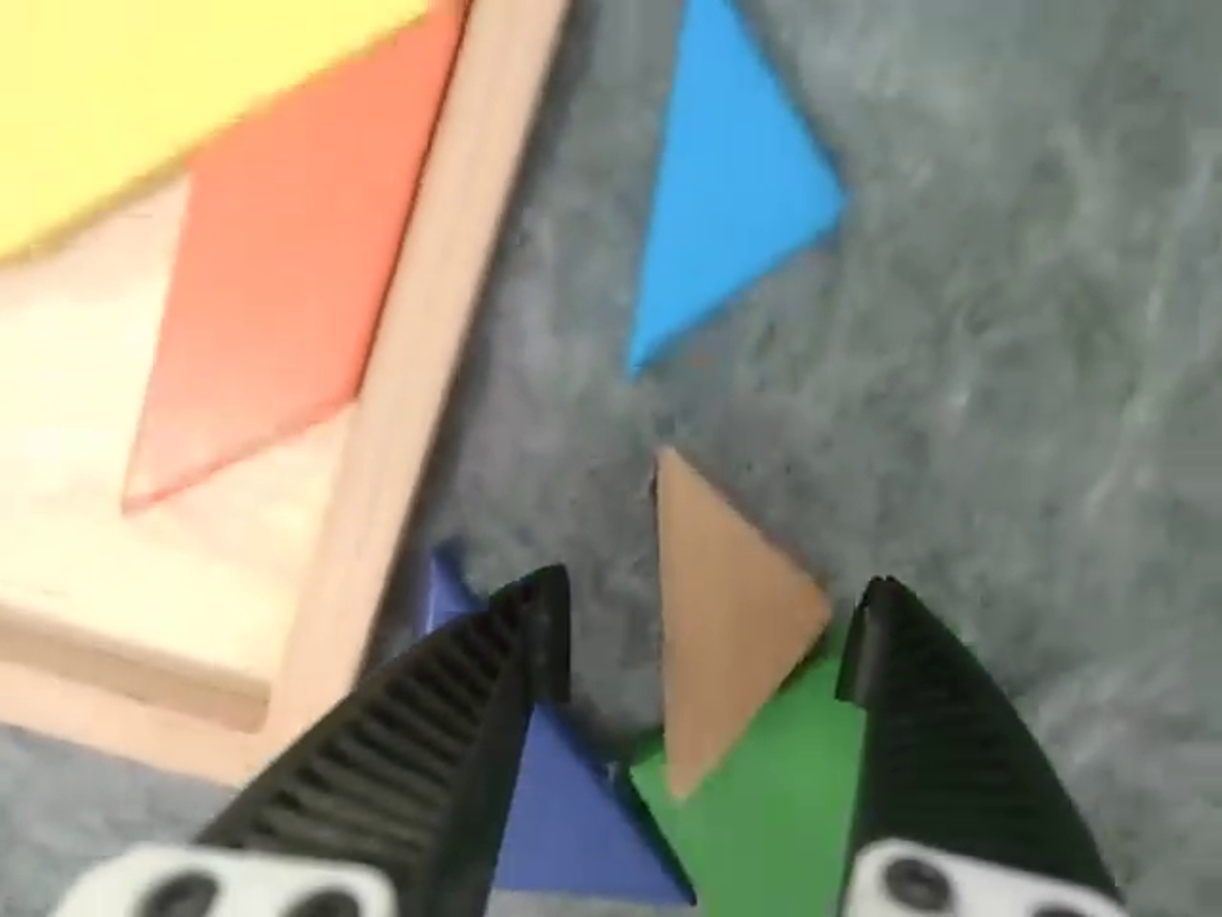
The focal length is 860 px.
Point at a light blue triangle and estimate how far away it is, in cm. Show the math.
Pixel: (732, 180)
Endpoints: (654, 182), (839, 213)
Apparent span = sqrt((839 - 654)^2 + (213 - 182)^2) = 188 px
Physical span ≈ 2.4 cm
Depth = focal length * physical span / apparent span = 860 * 2.4 / 188 = 11.0 cm
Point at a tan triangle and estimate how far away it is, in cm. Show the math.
Pixel: (728, 610)
Endpoints: (661, 623), (829, 617)
Apparent span = sqrt((829 - 661)^2 + (623 - 617)^2) = 168 px
Physical span ≈ 2.4 cm
Depth = focal length * physical span / apparent span = 860 * 2.4 / 168 = 12.3 cm
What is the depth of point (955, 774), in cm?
8.7
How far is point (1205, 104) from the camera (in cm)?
11.4
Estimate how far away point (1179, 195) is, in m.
0.117
